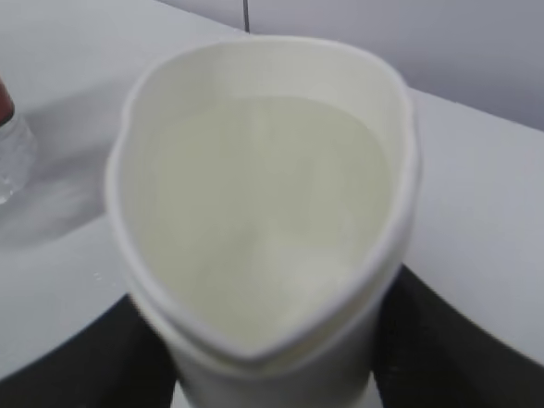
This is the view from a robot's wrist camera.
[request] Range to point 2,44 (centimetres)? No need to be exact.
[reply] 43cm.
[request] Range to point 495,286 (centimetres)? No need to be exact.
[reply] 19cm.
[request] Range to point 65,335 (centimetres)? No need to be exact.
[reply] 19cm.
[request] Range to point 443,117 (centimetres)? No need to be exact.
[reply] 29cm.
